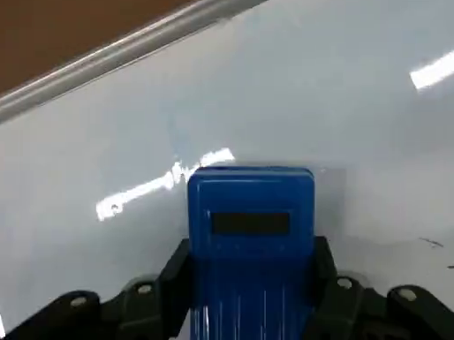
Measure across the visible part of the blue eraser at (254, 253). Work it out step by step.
Real size ≈ 4.7 cm
Endpoints: (191, 253), (312, 253)
Apparent size = 312 - 191 = 121 px
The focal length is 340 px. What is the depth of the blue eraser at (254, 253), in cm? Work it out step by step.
Distance = focal length * real size / apparent size = 340 * 4.7 / 121 = 13.2 cm
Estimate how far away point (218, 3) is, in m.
0.177
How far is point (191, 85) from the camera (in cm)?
18.3
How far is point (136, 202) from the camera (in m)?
0.187
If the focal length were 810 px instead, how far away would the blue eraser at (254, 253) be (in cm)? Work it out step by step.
Distance = focal length * real size / apparent size = 810 * 4.7 / 121 = 31.5 cm
